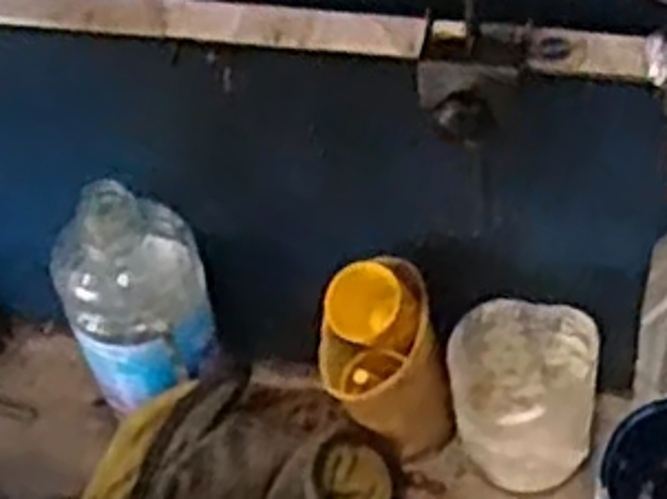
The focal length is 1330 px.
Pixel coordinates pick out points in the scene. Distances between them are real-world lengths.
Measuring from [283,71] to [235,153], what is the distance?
0.185 ft

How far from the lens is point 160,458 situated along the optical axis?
69.4 centimetres

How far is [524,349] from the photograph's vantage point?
67.6 centimetres

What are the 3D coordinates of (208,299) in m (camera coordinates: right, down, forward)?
(-0.065, 0.026, 0.696)

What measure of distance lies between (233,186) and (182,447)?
0.460 feet

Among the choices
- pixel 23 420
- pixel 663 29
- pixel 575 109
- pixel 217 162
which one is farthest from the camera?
pixel 23 420

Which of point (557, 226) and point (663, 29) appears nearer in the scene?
point (663, 29)

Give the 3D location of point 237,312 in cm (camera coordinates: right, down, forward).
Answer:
(-5.1, 3.4, 71.0)

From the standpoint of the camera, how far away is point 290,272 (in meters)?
0.699

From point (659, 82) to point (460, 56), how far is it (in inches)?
3.24

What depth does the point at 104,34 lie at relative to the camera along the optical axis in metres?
0.602

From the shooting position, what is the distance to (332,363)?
0.676 meters

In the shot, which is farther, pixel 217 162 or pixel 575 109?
pixel 217 162

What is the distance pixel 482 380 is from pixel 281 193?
0.463 feet

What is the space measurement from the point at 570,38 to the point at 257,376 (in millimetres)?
308

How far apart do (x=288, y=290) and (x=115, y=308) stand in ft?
0.306

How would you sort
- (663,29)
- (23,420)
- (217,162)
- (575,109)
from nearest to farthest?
(663,29) → (575,109) → (217,162) → (23,420)

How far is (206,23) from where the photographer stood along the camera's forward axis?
0.581 m

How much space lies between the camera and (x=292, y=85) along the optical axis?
61.8 cm

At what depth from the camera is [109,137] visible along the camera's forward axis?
67.3 centimetres

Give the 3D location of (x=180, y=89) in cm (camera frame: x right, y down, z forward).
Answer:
(-7.0, -7.3, 62.3)

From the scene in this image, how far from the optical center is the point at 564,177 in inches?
24.53
